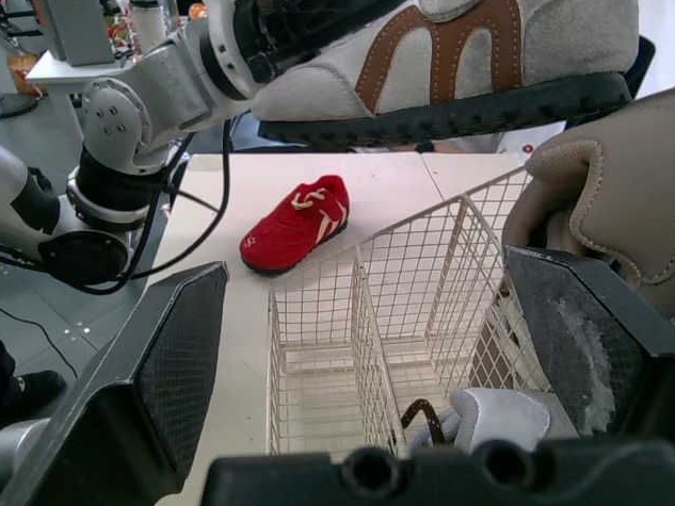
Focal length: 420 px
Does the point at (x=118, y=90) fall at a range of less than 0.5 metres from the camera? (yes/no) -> yes
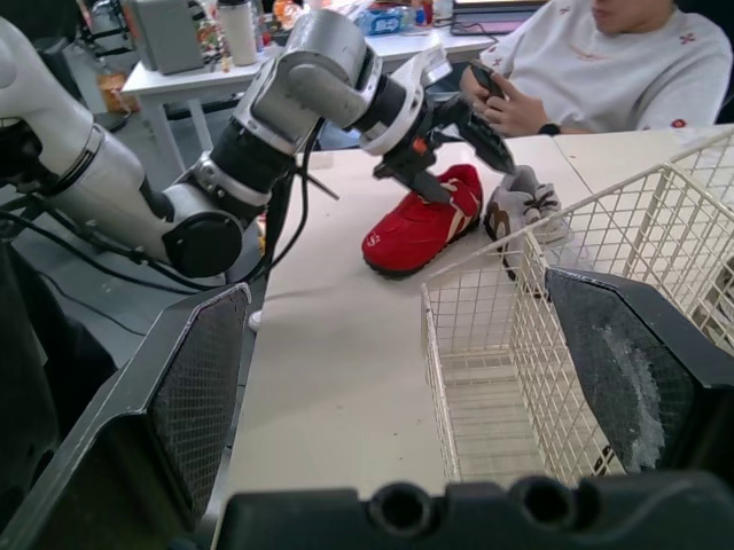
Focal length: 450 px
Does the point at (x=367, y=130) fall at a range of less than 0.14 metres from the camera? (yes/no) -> no
